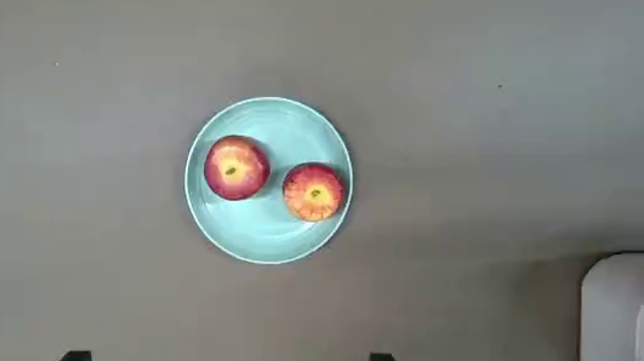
- More than 8.7 cm wide: is that true of the green plate?
= yes
- The green plate — depth? Report lengths in cm. Number only.
= 58.2
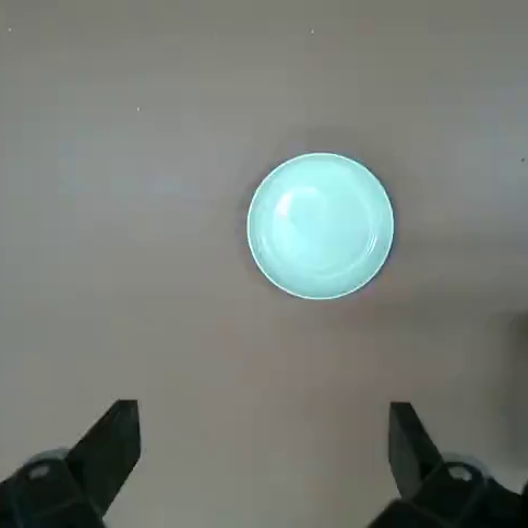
- More than 31 cm wide: is that true of the plate?
= no
- The plate — depth? Report lengths in cm. Number only.
= 59.7
